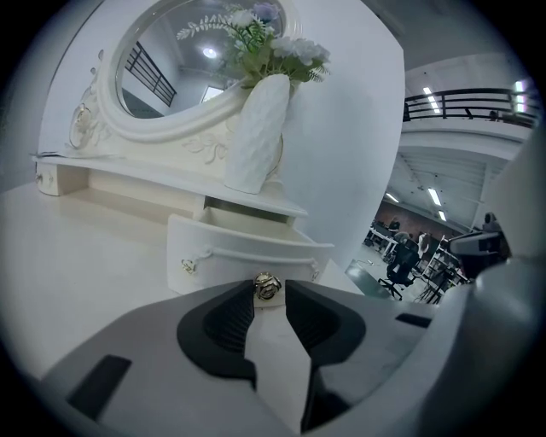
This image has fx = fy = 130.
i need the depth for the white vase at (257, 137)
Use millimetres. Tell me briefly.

The white vase at (257, 137) sits 158 millimeters from the camera.

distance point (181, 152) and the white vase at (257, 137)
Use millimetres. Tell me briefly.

The distance of point (181, 152) from the white vase at (257, 137) is about 190 millimeters.

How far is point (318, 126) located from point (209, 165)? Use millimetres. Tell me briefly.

Going straight from point (318, 126) to point (209, 165) covers 316 millimeters.

